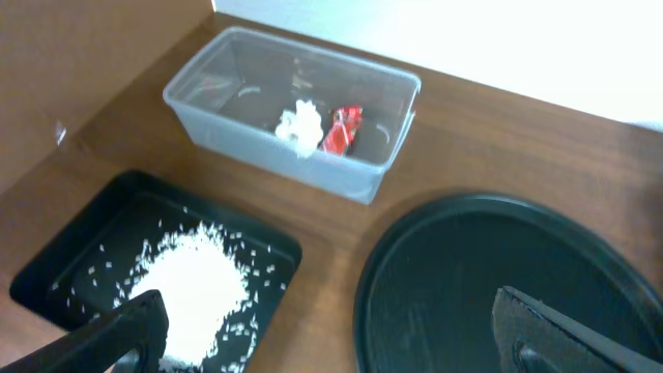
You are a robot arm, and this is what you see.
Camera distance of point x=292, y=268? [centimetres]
The camera is 41.4 cm from point x=292, y=268.
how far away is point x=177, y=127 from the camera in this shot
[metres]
Roughly 0.540 m from the viewpoint.
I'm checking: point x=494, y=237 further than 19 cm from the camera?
Yes.
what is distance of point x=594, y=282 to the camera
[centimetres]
41.8 cm from the camera.
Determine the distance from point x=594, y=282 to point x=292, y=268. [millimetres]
379 mm
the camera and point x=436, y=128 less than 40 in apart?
Yes.
